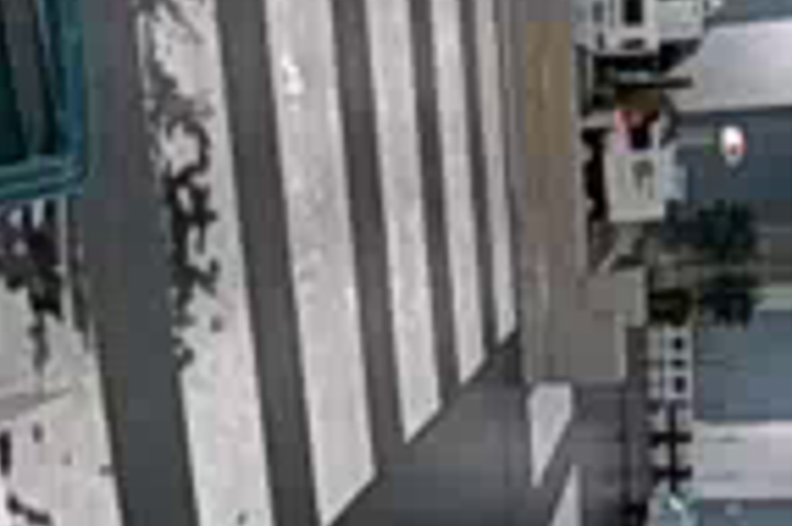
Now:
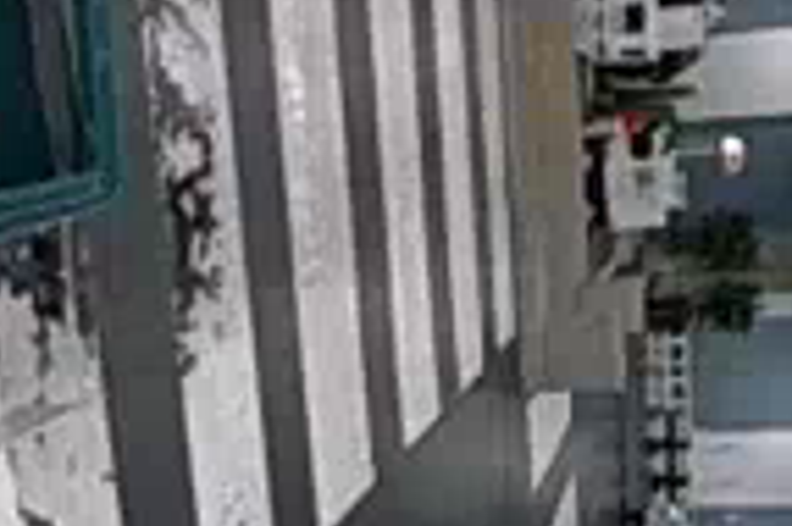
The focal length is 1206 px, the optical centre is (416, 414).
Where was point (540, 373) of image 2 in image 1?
[541, 366]
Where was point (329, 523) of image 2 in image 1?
[329, 517]
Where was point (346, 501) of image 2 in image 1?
[346, 495]
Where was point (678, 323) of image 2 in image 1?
[679, 316]
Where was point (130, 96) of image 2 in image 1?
[113, 85]
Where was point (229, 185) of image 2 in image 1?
[226, 178]
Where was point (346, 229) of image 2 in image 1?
[343, 222]
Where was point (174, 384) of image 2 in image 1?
[172, 379]
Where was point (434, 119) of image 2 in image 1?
[432, 112]
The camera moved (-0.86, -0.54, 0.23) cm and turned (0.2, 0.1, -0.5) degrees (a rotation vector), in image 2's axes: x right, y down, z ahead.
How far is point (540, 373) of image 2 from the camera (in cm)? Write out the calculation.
In image 1: (541, 366)
Lens distortion: small
Corrected for the turn = (541, 366) rotated by (-0.2, -0.1, 0.5) degrees = (539, 371)
Shift in y = 371 - 373 = -2 px, too small to triangulate
Depth: about 674.8 cm
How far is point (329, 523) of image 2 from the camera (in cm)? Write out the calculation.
In image 1: (329, 517)
Lens distortion: small
Corrected for the turn = (329, 517) rotated by (-0.2, -0.1, 0.5) degrees = (326, 520)
Shift in x = 326 - 329 = -3 px, too small to triangulate
Depth: about 339.9 cm
